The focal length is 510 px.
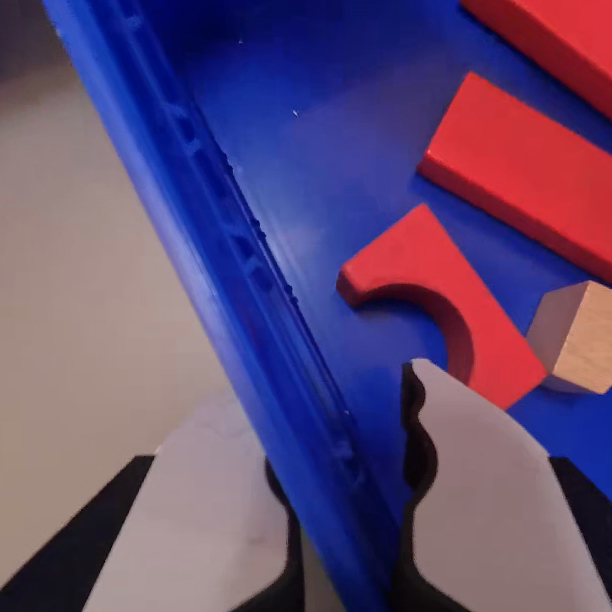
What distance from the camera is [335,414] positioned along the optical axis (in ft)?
0.412

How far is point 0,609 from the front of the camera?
0.064 metres

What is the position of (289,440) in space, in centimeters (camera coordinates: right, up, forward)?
(-0.2, -2.1, 7.4)

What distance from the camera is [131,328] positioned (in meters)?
0.175

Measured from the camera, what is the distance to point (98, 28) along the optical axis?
0.083 meters

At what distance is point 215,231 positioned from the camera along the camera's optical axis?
9.2 cm

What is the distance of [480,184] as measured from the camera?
0.159 m

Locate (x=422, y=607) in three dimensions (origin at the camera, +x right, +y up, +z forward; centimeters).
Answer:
(1.6, -4.2, 6.2)

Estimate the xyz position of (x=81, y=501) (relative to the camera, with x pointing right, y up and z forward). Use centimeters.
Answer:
(-7.4, -6.7, 16.6)

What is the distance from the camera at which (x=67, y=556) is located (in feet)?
0.233

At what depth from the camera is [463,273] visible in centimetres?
14.4

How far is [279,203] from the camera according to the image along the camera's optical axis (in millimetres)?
171
